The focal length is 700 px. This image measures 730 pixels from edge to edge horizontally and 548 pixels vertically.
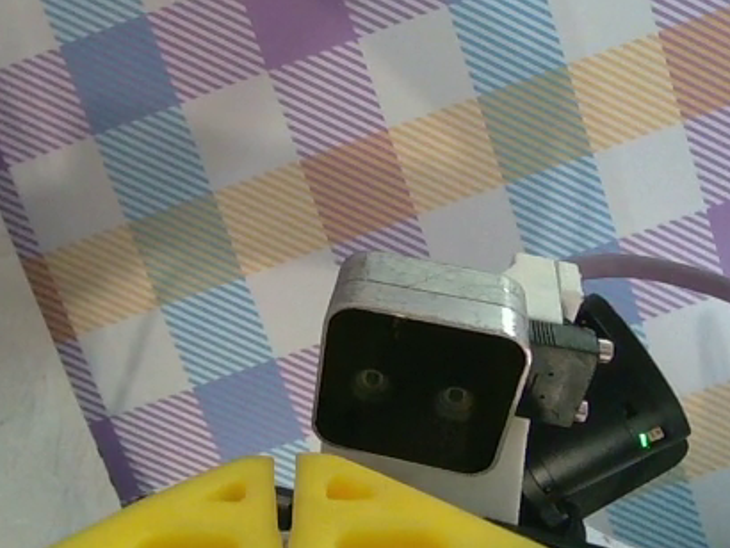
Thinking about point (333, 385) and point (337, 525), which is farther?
point (333, 385)

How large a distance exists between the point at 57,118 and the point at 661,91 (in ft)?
1.859

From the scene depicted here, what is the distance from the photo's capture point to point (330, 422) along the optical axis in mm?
165

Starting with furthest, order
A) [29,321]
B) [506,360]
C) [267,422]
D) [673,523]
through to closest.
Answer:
[673,523] > [267,422] > [29,321] > [506,360]

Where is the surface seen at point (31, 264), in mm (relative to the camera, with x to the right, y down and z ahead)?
(-321, -9, 639)

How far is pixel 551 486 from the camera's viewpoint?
241 mm

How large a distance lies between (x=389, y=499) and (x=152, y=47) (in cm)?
61.9

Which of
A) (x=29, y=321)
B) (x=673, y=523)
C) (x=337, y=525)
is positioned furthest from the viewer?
(x=673, y=523)

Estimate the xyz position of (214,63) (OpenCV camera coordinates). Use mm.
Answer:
(-139, -195, 626)

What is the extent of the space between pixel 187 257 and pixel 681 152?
0.479m

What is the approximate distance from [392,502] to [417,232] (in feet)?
1.996

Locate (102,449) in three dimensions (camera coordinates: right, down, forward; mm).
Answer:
(-262, 175, 681)

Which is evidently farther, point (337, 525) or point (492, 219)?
point (492, 219)

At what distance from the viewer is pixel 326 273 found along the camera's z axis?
678mm

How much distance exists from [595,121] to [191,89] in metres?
0.381

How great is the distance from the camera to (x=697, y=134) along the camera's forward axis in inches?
27.24

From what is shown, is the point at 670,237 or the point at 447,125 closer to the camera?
the point at 447,125

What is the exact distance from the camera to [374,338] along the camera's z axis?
14.9 cm

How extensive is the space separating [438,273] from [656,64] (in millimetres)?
608

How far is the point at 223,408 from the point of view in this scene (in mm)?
691

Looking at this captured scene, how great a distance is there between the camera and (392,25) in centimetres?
64.0

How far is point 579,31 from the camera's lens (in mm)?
660

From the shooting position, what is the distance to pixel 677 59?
67.5 centimetres
